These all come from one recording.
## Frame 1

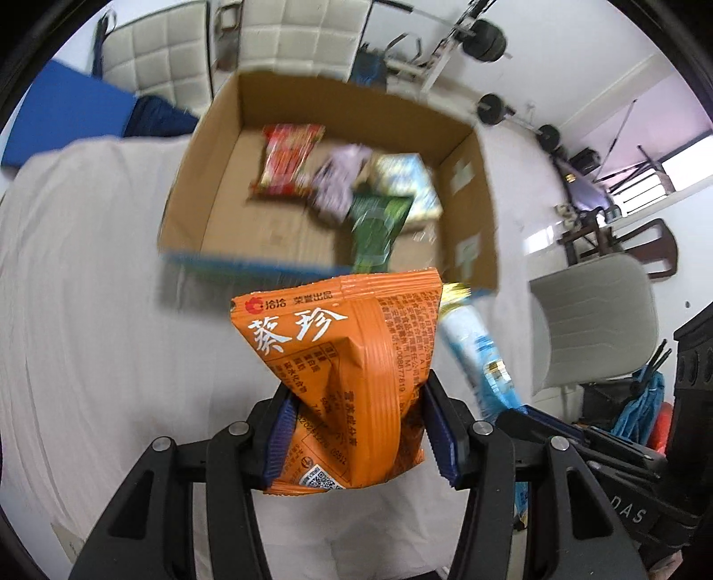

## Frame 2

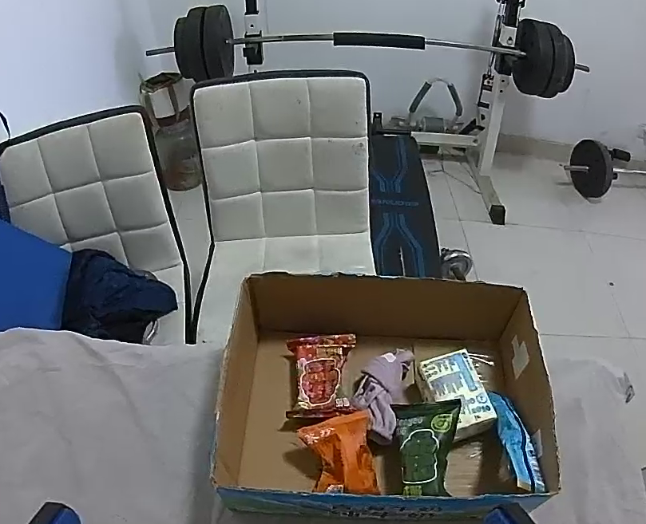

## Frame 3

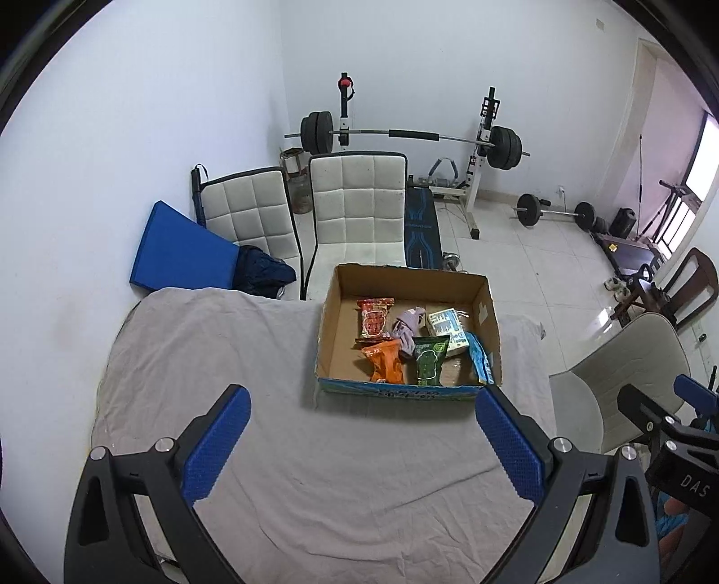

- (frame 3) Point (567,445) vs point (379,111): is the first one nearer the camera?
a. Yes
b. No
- a
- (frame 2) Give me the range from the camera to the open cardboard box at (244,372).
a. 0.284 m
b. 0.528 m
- b
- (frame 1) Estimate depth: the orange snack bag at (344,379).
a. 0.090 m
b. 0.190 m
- a
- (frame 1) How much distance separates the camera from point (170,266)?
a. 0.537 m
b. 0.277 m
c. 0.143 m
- b
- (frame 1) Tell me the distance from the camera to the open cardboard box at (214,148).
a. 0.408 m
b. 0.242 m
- b
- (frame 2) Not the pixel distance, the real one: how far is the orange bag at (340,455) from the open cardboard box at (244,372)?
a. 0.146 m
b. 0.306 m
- a
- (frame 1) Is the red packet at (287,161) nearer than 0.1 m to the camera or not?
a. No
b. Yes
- a
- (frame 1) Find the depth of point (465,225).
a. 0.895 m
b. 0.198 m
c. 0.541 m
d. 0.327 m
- d
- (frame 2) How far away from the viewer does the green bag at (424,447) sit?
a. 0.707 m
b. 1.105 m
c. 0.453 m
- c
